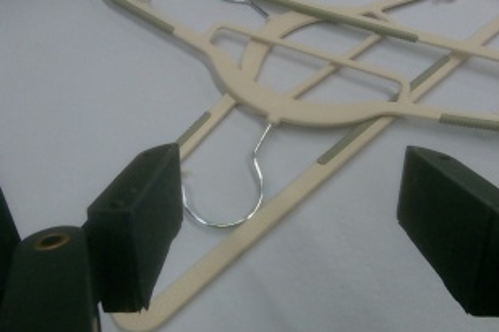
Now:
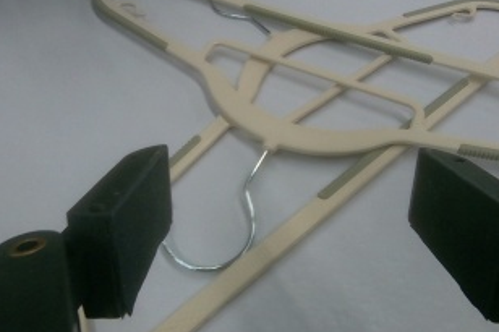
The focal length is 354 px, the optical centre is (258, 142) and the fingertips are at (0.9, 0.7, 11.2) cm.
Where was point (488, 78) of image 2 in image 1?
[468, 54]
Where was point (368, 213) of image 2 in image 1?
[362, 175]
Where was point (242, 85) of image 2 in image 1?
[245, 65]
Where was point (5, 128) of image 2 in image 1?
[30, 109]
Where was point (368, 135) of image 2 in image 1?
[360, 108]
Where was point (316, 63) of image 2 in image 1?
[312, 44]
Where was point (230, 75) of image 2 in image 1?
[234, 56]
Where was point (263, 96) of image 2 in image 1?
[264, 74]
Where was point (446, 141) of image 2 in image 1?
[429, 112]
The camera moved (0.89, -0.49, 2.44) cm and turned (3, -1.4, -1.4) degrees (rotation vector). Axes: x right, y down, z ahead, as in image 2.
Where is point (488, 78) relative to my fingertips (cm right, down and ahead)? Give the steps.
Same point in image 1: (468, 54)
Lens distortion: small
Without the rotation = (468, 54) rotated by (-3, 1.4, 1.4) degrees = (479, 78)
Shift in x = 479 - 488 = -9 px, too small to triangulate
Depth by eye: about 25.5 cm
Right of the camera: about 16.8 cm
Down from the camera: about -4.7 cm
Offset = (right, down, depth) - fingertips = (16.8, -4.7, 25.5) - (0.9, 0.7, 11.2) = (15.9, -5.4, 14.3) cm
Between the fingers? no
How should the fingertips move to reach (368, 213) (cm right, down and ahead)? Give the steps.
Same point in image 1: (362, 175)
Lens distortion: small
Without the rotation = (362, 175) rotated by (-3, 1.4, 1.4) degrees = (371, 197)
Shift in y = 197 - 213 = -16 px
Pixels from centre = 197 - 142 = 55 px
Depth = (focal length * move down - pixels from centre * move ahead) / shift = (354 * (-0.49) - 55 * 2.44) / (-16) = (-173.46 - 134.2) / (-16) = -307.66 / (-16) = 19.2 cm
Right of the camera = (x - centre x) * depth / focal length = (368 - 258) * 19.2 / 354 = 6.0 cm
Down from the camera = (y - centre y) * depth / focal length = (213 - 142) * 19.2 / 354 = 3.9 cm
Offset = (right, down, depth) - fingertips = (6.0, 3.9, 19.2) - (0.9, 0.7, 11.2) = (5.1, 3.2, 8.0) cm
Between the fingers? no
